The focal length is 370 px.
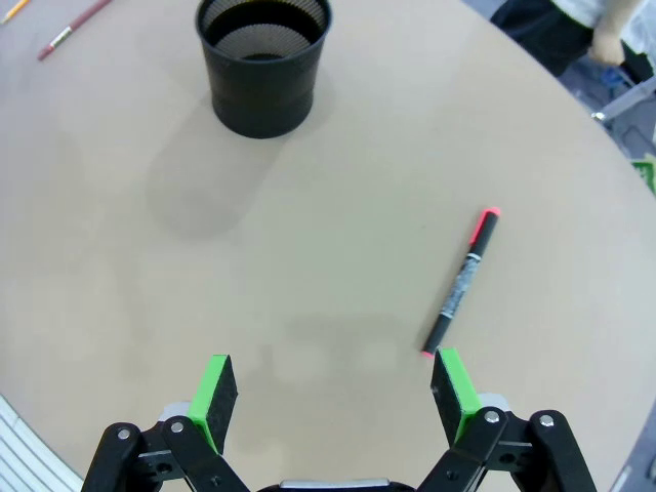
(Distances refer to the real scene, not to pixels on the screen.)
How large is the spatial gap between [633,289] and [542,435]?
369 mm

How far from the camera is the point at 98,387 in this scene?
0.231 m

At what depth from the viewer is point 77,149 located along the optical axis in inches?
9.90

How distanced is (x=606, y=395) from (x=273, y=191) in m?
0.383

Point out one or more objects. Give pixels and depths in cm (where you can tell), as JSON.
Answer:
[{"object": "red-and-black pen", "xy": [460, 282], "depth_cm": 27.5}, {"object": "black mesh pen holder", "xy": [264, 62]}]

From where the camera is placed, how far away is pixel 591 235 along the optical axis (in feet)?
1.025

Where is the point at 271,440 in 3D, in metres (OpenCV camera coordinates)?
(-0.041, 0.133, 0.245)

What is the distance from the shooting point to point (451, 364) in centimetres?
12.0

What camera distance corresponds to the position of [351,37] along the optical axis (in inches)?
11.87

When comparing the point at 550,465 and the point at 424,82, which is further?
the point at 424,82

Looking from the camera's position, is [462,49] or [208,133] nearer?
[208,133]

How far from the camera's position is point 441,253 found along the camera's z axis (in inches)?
11.15

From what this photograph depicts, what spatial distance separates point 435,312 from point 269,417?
0.481ft

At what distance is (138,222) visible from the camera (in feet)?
0.829

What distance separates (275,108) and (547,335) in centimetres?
29.3

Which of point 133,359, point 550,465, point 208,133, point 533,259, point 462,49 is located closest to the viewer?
point 550,465

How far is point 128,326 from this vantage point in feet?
0.792

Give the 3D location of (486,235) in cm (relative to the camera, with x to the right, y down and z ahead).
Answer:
(12.8, -1.7, 28.2)
